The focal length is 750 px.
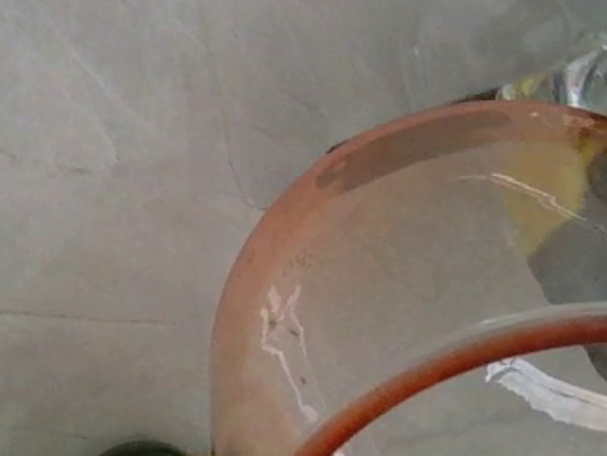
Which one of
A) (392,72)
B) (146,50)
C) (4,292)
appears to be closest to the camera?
(4,292)

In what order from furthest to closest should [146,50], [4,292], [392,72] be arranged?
[392,72] > [146,50] > [4,292]

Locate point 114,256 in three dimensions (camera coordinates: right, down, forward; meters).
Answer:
(-0.064, 0.010, 0.246)

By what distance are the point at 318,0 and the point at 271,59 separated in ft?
0.100

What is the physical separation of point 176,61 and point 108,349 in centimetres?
10.2

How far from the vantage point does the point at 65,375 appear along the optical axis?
23.8 cm

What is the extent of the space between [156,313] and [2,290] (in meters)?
0.051

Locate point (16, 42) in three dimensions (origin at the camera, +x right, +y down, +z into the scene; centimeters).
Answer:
(-9.4, -6.1, 23.5)

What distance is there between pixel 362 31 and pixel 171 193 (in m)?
0.099

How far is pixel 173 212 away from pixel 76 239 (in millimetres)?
34

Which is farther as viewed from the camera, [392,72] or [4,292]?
[392,72]

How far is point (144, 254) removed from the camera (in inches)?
9.85

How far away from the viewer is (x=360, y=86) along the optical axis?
286 millimetres

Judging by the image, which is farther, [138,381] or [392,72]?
[392,72]

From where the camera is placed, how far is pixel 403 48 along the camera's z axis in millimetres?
295

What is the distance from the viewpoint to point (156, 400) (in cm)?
25.1

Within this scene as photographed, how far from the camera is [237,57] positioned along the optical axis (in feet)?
0.873

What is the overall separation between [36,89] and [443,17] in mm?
162

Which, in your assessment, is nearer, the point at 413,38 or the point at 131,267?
the point at 131,267

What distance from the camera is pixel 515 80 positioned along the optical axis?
0.316m

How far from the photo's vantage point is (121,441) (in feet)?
0.804

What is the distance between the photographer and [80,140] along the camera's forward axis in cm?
24.2

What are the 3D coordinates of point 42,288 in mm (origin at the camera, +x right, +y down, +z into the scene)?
(-85, 20, 236)
